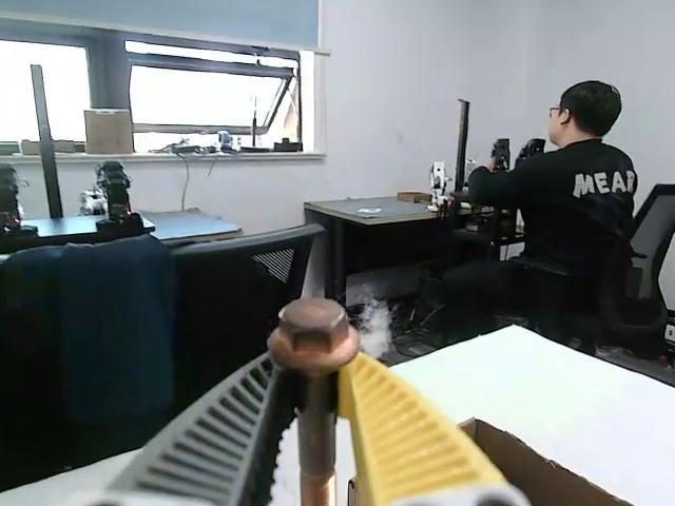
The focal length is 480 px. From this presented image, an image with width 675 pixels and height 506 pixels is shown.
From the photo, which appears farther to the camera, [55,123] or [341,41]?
[341,41]

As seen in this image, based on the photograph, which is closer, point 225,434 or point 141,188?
point 225,434

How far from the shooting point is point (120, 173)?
125.7cm

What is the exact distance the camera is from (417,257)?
284.0 cm

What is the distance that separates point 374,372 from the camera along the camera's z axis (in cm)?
10.7

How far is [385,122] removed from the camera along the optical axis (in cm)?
280.6

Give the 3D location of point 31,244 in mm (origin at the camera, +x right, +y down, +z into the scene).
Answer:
(-749, -24, 1162)

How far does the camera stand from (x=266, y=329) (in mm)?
805

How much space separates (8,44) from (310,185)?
57.36 inches

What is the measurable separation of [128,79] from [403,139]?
1.530m

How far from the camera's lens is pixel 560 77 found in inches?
109.68

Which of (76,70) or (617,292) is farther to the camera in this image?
(76,70)

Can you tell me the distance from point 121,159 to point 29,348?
1791 millimetres

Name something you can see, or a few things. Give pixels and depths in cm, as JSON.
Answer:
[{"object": "bolt", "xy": [313, 401], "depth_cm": 11.5}]

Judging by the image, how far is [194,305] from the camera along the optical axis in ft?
2.089

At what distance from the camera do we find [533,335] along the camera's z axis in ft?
2.572

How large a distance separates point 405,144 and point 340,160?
47.0cm

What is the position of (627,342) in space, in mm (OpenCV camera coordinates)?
(1028, 315, 1705)
